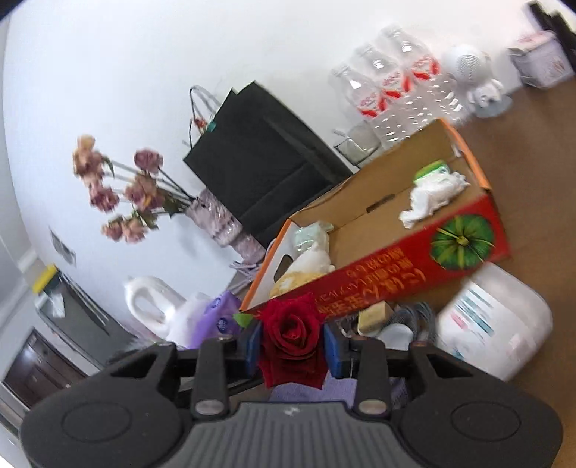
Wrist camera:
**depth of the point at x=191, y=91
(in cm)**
Approximately 58.3 cm.

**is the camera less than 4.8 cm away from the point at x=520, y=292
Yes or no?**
No

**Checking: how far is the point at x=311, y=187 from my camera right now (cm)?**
I'd say 54.3 cm.

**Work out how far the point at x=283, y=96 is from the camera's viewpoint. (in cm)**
That's 55.2 cm.

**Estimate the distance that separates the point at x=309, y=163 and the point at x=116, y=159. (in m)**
Around 0.767 m, point to point.

